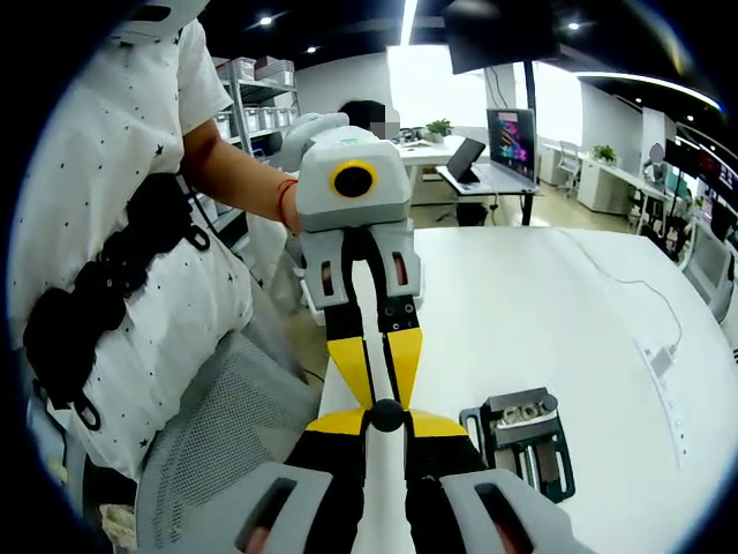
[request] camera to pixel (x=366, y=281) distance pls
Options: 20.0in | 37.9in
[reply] 20.0in
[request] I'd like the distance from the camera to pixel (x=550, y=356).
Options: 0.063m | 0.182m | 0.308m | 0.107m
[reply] 0.308m
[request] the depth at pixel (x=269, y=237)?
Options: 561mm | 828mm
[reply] 828mm
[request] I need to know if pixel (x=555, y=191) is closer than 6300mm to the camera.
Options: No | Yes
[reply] Yes
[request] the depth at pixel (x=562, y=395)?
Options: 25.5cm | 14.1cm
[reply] 25.5cm
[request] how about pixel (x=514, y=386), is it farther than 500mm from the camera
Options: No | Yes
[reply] No
